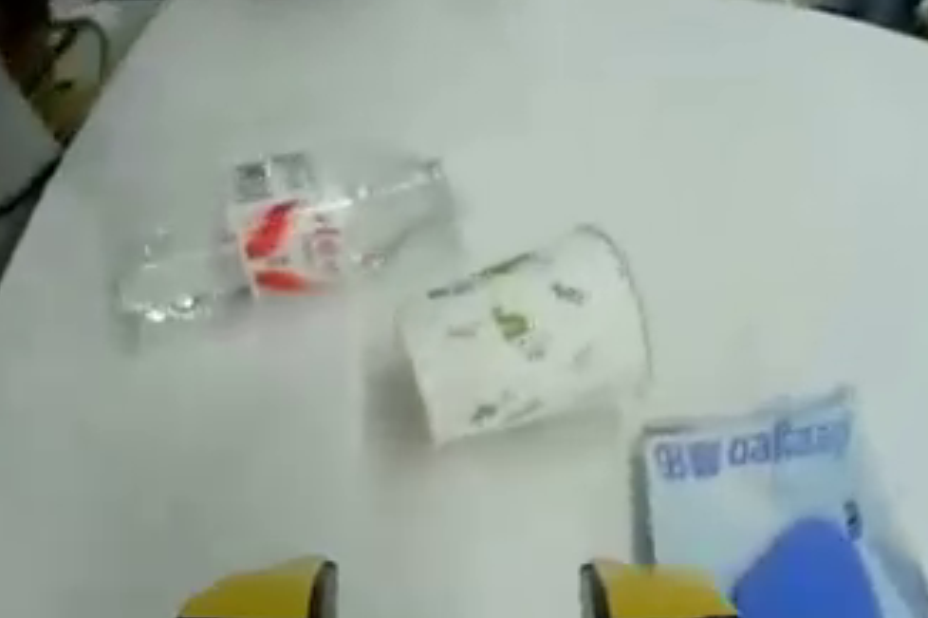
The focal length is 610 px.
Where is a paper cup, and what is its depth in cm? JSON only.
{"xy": [522, 334], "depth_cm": 19.7}
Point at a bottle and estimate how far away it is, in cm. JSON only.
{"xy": [277, 237], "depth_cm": 23.9}
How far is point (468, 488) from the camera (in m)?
0.218
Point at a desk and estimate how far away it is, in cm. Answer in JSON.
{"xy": [727, 118], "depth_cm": 40.0}
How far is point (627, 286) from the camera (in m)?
0.201
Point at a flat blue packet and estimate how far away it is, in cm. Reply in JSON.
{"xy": [798, 556], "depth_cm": 18.5}
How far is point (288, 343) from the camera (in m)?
0.258
